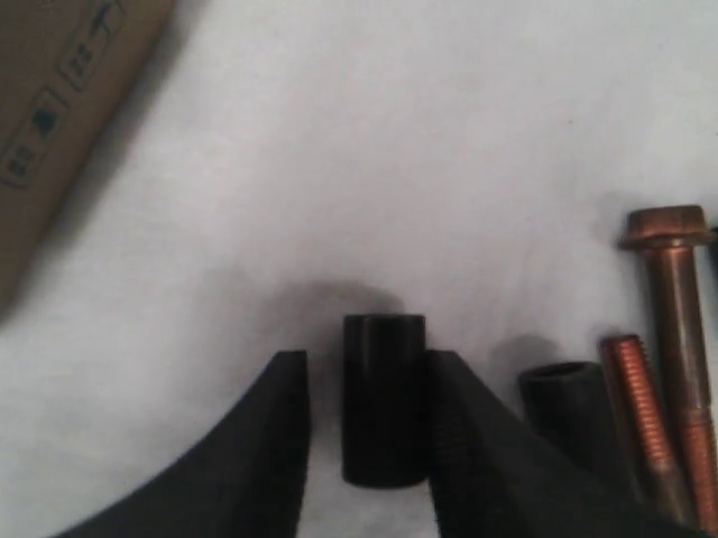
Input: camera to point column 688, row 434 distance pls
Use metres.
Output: Approx. 0.124 m
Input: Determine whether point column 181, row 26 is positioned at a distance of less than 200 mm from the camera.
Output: Yes
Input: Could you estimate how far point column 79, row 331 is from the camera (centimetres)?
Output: Approx. 11.8 cm
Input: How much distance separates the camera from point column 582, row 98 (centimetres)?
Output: Approx. 14.0 cm
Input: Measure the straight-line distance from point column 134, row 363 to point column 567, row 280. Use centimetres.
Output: Approx. 10.1 cm
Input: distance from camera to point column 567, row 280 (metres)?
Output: Approx. 0.135 m
